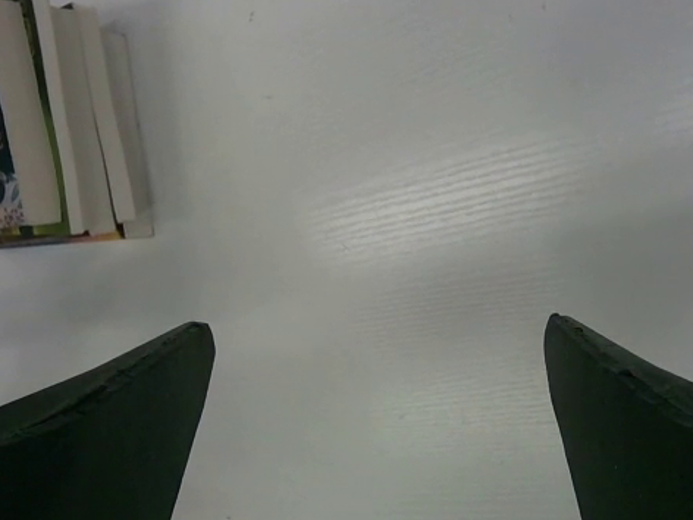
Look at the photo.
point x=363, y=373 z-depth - 35.5 cm
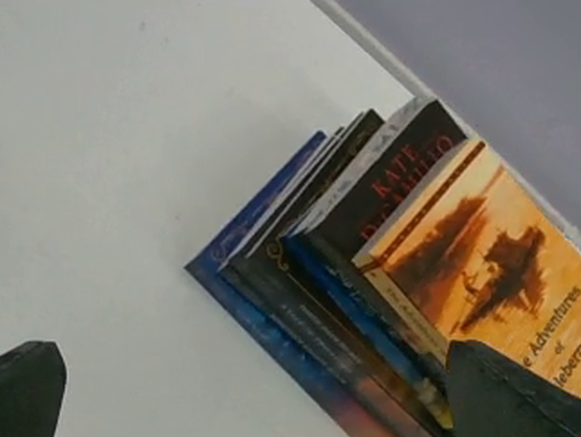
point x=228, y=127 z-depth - 50.9 cm
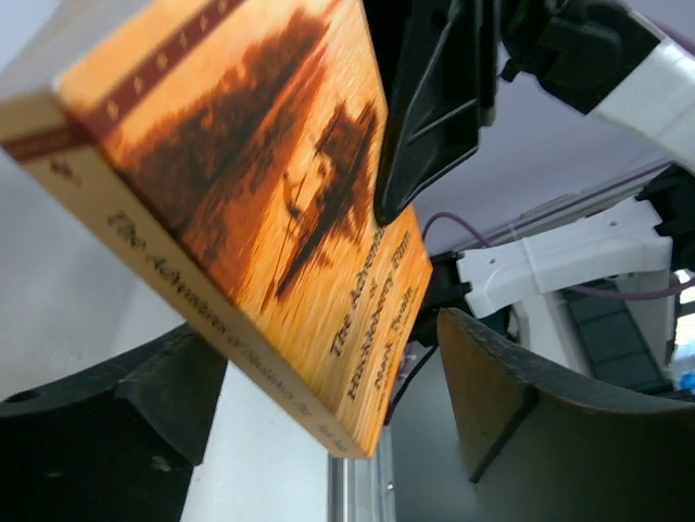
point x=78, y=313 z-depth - 25.4 cm
